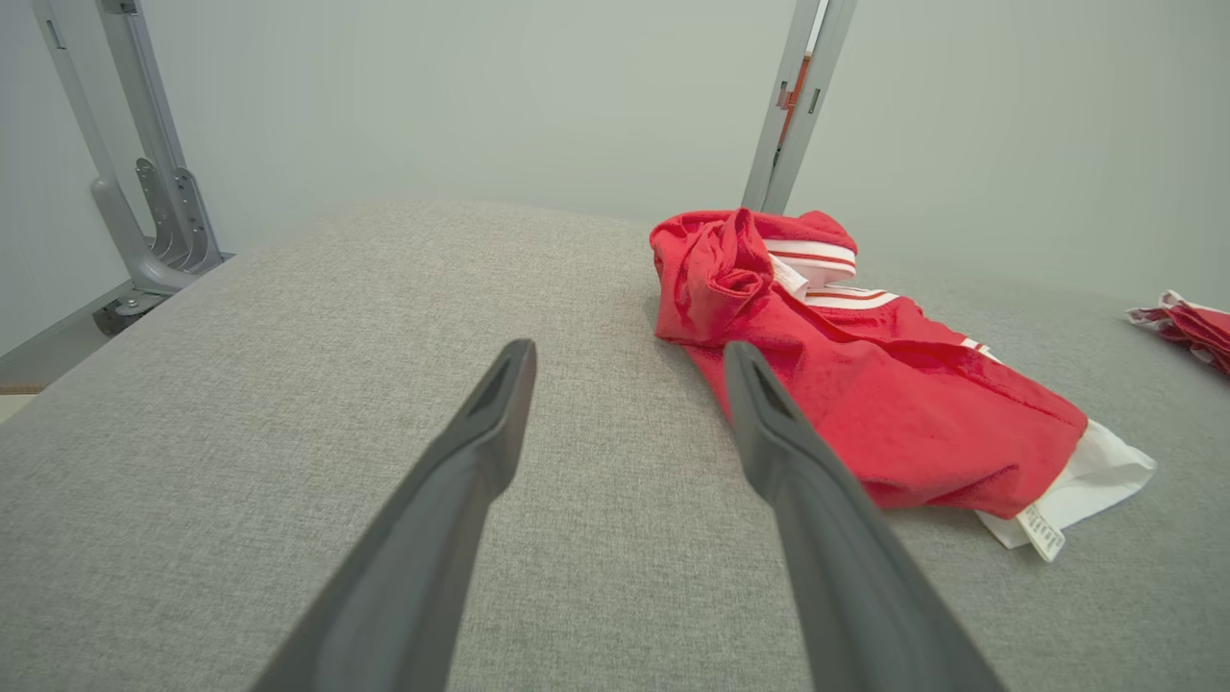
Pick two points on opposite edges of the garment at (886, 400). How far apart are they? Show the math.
Actual size ~ 23.8 cm
Edges: (658, 225), (1025, 507)
Size in the image = sqrt((1025 - 658)**2 + (507 - 225)**2) = 463 px
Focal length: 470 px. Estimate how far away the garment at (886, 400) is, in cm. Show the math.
Distance = focal length * actual size / size in the image = 470 * 23.8 / 463 = 24.2 cm
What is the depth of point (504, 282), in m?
0.34
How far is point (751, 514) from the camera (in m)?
0.22
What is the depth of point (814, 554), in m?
0.06
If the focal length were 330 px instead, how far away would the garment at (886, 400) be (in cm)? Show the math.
Distance = focal length * actual size / size in the image = 330 * 23.8 / 463 = 17.0 cm
